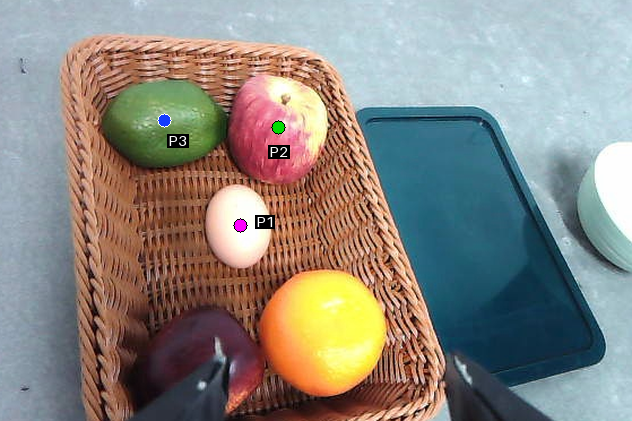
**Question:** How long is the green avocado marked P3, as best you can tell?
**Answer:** I'd put the green avocado marked P3 at 8.3 cm.

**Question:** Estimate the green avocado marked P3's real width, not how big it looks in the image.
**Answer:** About 5.7 cm, judging by the image.

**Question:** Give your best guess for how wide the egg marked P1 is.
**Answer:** That'd be about 4.3 cm.

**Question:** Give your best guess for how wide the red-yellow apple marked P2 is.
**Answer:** That'd be about 6.9 cm.

